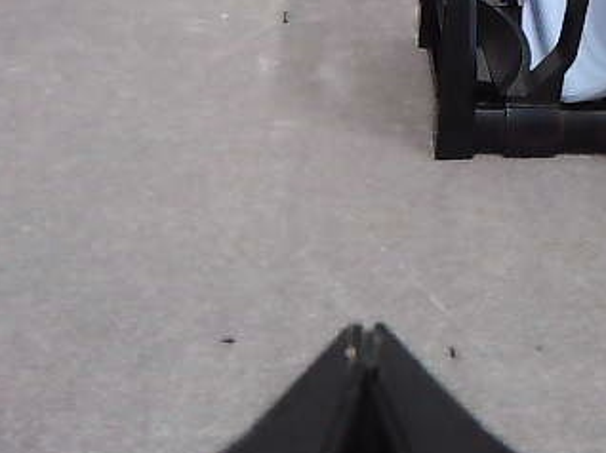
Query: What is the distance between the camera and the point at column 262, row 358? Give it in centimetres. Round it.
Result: The point at column 262, row 358 sits about 28 centimetres away.
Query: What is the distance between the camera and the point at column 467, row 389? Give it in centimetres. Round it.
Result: The point at column 467, row 389 sits about 27 centimetres away.
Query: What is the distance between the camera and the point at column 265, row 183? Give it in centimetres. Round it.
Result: The point at column 265, row 183 sits about 36 centimetres away.
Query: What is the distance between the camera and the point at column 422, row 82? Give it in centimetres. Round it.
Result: The point at column 422, row 82 sits about 42 centimetres away.
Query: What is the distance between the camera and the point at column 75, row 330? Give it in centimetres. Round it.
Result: The point at column 75, row 330 sits about 29 centimetres away.
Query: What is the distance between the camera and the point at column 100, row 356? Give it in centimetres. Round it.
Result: The point at column 100, row 356 sits about 28 centimetres away.
